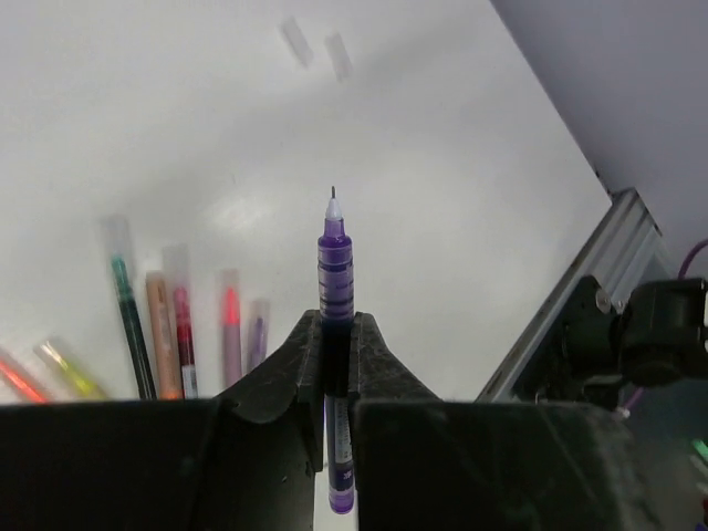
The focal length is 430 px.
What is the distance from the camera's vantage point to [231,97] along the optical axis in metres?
0.343

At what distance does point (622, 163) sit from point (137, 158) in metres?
0.619

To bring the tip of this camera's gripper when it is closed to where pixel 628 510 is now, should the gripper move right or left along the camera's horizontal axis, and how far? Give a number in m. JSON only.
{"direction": "right", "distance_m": 0.024}

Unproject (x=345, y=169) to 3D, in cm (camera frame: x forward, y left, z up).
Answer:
(38.5, 1.0, 9.0)

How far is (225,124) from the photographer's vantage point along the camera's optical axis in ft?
1.102

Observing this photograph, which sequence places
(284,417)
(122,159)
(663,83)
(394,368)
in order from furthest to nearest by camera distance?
(663,83) > (122,159) > (394,368) > (284,417)

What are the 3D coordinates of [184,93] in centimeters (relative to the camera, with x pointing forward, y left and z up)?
(32.4, 13.0, 13.4)

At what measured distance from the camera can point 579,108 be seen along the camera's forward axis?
60.3cm

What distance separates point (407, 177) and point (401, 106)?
0.076 meters

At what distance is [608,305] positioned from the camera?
1.760 ft

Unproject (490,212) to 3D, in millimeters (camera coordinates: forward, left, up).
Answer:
(469, -145, 64)

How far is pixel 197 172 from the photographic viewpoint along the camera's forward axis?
31.7cm

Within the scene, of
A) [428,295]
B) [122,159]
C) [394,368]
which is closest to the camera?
[394,368]

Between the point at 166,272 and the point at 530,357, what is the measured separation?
35.5 cm

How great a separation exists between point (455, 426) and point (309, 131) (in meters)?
0.369

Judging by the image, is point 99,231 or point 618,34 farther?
point 618,34

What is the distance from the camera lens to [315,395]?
0.290ft

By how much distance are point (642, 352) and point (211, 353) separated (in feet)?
1.189

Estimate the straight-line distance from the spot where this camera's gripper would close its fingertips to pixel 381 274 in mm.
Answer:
233

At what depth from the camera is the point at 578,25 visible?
548 mm

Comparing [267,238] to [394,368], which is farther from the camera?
[267,238]

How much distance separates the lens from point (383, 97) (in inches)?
16.70

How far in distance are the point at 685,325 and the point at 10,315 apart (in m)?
0.484

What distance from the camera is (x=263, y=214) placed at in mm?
337

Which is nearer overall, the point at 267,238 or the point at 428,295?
the point at 267,238

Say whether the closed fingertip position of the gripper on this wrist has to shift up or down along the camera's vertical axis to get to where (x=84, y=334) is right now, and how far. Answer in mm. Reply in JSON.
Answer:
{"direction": "down", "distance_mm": 22}

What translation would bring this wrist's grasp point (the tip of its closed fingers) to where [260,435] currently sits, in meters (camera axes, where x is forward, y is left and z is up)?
(-0.105, 0.004, -0.001)
